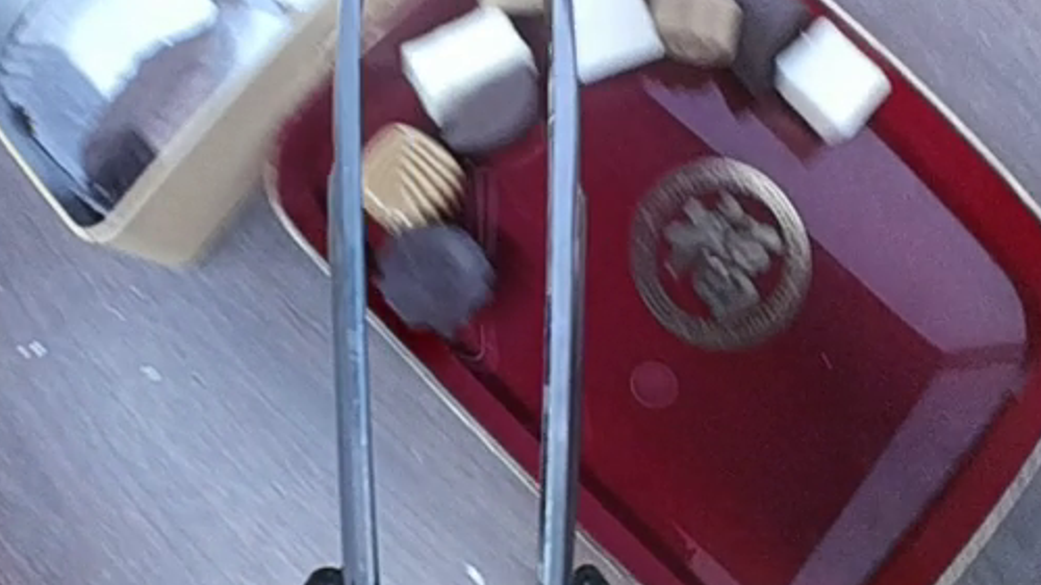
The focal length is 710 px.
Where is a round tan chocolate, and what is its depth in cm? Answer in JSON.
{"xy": [409, 171], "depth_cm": 19.7}
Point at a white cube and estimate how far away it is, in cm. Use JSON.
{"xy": [831, 84], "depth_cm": 18.5}
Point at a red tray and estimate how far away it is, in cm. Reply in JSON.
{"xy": [802, 486], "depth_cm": 17.9}
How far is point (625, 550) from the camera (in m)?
0.179
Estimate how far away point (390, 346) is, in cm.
20.7
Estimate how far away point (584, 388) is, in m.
0.194
